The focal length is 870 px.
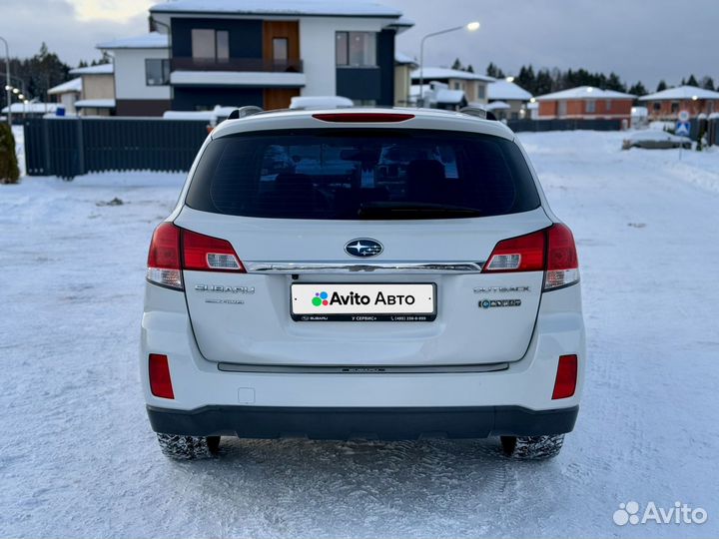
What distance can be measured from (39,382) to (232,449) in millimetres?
1788

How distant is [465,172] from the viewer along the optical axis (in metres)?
3.69

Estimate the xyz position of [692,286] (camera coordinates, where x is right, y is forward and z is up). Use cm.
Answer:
(342, 888, -18)

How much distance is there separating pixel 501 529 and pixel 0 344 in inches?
176

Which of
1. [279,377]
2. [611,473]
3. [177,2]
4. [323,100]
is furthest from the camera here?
[177,2]

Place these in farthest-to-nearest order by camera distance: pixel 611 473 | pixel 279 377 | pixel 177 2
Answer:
pixel 177 2 > pixel 611 473 > pixel 279 377

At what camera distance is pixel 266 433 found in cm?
356

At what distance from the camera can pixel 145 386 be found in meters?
3.74

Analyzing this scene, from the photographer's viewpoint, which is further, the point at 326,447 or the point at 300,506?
the point at 326,447

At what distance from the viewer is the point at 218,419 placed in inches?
141

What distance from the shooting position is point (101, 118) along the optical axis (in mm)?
25656

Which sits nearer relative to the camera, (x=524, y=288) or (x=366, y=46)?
(x=524, y=288)

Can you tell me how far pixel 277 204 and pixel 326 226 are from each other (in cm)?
26

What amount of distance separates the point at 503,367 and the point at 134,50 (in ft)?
183

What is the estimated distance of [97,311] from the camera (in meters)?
7.70

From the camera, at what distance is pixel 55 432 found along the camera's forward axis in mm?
4660

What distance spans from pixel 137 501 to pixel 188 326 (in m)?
0.85

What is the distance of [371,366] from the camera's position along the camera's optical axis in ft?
11.4

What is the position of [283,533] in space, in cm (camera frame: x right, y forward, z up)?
(-31, 347, -106)

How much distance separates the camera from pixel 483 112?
14.8 ft

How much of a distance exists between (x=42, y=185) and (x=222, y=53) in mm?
25374

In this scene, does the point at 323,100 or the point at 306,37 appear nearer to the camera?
the point at 323,100

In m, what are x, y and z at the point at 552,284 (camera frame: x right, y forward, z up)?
(0.81, 3.62, -0.06)
